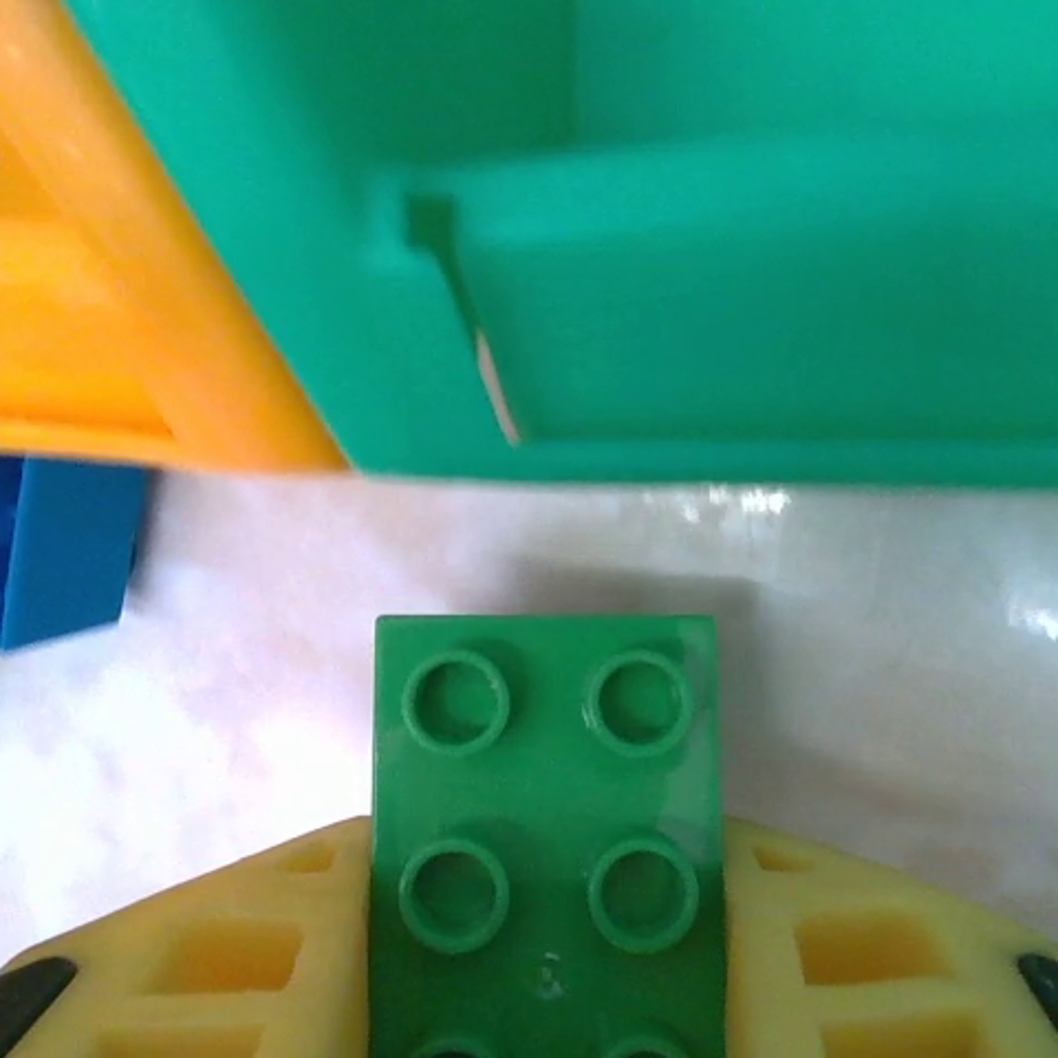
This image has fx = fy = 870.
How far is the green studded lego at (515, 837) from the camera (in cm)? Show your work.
Actual size: about 3.1 cm
Opposite edges: (373, 837), (721, 837)
Size in the image = 721 - 373 = 348 px
Depth = focal length * actual size / size in the image = 870 * 3.1 / 348 = 7.8 cm
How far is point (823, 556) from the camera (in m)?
0.10
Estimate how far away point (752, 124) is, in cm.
9.0
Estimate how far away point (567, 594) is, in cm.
10.6
